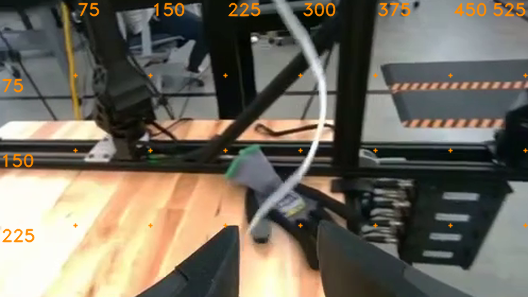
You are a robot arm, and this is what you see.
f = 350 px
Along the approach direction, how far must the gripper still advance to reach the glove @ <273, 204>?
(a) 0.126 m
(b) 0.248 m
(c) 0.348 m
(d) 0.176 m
(c)

